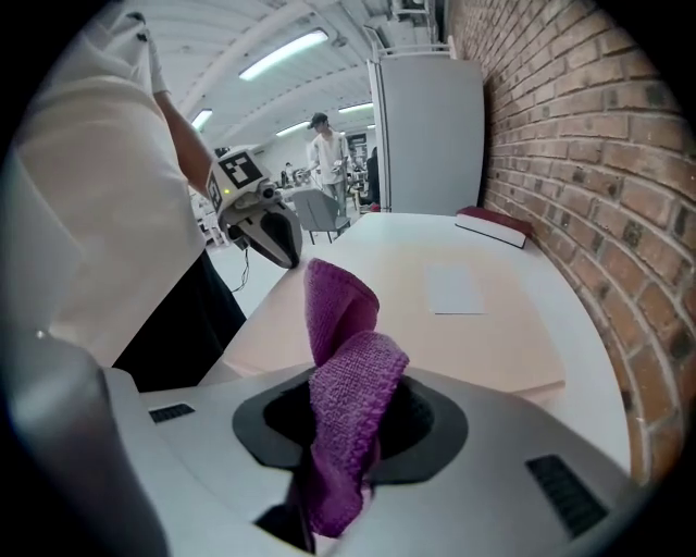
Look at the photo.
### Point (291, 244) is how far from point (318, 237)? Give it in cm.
Best guess: 224.1cm.

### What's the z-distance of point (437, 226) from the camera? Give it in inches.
Somewhere near 18.8in.

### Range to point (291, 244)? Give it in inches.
The depth is 9.9in.

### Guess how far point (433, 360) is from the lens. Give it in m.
Its depth is about 0.168m.

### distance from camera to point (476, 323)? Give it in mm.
Around 194mm.

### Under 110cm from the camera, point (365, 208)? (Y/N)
N

